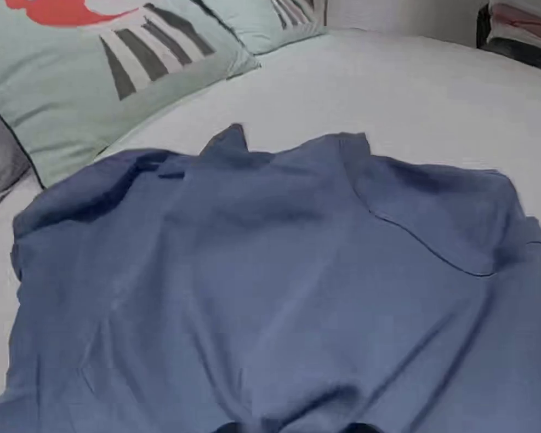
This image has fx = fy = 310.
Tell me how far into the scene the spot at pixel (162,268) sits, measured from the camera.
20.2 centimetres or so.
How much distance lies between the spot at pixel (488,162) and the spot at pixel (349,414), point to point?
Estimated: 24.4 centimetres.
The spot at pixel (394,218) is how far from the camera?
Looks like 20.7 centimetres.
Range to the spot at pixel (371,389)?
12.5 centimetres, roughly.
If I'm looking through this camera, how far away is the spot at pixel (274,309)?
Looks like 16.7 centimetres.
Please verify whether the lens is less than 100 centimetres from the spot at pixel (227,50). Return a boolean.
True
